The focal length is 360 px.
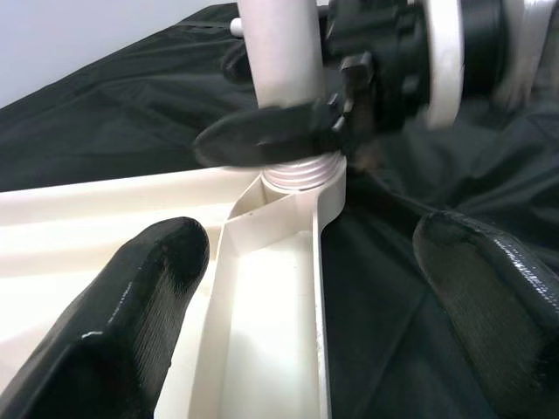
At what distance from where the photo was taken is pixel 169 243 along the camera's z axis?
7.9 centimetres

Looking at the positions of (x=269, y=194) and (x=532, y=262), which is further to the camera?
(x=269, y=194)

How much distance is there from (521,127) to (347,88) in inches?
8.79

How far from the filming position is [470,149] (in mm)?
284

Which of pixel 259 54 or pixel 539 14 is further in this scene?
pixel 259 54

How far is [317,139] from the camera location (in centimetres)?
16.9

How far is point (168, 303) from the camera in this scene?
0.073 metres

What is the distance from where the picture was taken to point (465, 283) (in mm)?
78

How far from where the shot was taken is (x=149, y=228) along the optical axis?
0.088 m

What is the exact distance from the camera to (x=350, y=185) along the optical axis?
275 mm

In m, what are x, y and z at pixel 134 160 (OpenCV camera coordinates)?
(-0.141, -0.049, 0.350)

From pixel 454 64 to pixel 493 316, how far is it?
0.101m

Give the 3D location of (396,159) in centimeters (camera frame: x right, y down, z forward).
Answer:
(9.6, -4.1, 28.9)

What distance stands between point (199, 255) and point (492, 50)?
0.126m

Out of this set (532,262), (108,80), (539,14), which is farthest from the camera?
(108,80)

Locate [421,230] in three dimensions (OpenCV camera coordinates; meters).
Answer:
(0.040, 0.006, 0.100)

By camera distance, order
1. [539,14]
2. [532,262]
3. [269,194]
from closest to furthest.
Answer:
[532,262] < [539,14] < [269,194]

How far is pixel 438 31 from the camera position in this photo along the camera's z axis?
5.10 inches

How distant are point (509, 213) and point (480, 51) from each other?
0.140m

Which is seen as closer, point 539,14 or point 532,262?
point 532,262

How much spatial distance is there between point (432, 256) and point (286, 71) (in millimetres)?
127

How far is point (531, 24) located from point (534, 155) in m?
0.180

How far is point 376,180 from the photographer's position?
275 mm
